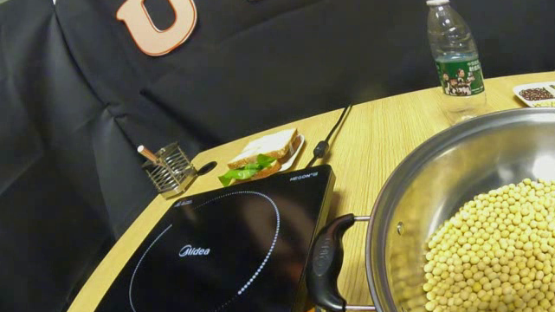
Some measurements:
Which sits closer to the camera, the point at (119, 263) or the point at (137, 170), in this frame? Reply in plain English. Of the point at (119, 263) and the point at (137, 170), the shallower in depth is the point at (119, 263).
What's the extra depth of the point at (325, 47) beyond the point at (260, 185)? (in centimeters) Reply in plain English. The depth gap between the point at (260, 185) and the farther point at (325, 47) is 29.0 centimetres.
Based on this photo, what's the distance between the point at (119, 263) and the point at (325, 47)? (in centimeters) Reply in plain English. Taking depth into account, the point at (119, 263) and the point at (325, 47) are 65.0 centimetres apart.
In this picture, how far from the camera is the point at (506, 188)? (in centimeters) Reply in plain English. From where the picture was taken, the point at (506, 188) is about 19.0 centimetres away.
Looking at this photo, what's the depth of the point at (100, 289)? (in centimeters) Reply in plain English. Relative to the camera, the point at (100, 289) sits at a depth of 33.8 centimetres.
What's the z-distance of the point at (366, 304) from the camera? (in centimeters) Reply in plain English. From the lens, the point at (366, 304) is about 17.6 centimetres away.
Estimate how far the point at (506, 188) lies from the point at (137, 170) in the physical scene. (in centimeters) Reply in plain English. The distance from the point at (137, 170) to the point at (506, 188) is 102.1 centimetres.
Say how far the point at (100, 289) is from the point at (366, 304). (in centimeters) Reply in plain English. The vector from the point at (100, 289) to the point at (366, 304) has a length of 41.9 centimetres.
